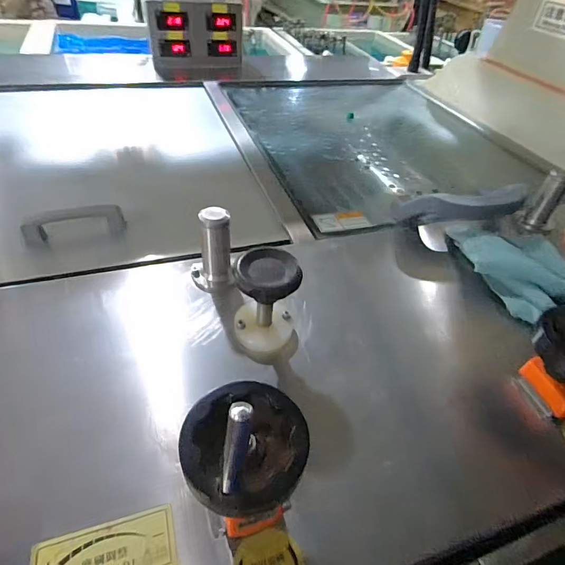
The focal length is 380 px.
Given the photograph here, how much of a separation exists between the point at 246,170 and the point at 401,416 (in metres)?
0.574

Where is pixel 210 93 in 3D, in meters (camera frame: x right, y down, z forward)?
(-0.207, -0.548, 1.115)

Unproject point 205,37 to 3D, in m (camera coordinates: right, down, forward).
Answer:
(-0.247, -0.788, 1.236)

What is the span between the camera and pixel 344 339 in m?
0.499

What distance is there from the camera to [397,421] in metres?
0.433

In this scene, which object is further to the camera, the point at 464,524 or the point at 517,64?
the point at 517,64

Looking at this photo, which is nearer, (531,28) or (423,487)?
(423,487)

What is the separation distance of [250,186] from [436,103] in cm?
85.5

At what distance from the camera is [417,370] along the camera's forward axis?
18.69 inches

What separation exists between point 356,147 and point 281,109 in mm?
277

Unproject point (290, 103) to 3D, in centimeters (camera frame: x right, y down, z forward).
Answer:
(2.4, -52.3, 112.5)

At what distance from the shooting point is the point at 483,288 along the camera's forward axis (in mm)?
596

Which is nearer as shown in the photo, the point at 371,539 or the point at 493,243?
the point at 371,539

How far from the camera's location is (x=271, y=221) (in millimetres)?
679

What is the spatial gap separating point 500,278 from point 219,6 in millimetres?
1197

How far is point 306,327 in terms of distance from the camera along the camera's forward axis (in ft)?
1.660

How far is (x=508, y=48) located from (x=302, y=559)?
1337mm

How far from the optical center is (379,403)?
0.445m

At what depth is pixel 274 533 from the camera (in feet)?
1.085

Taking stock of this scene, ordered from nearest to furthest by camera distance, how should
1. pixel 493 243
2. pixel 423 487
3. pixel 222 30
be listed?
pixel 423 487 < pixel 493 243 < pixel 222 30

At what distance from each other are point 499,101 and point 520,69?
0.106m

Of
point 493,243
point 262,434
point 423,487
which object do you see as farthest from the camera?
point 493,243

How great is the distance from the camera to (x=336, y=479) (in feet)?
1.224
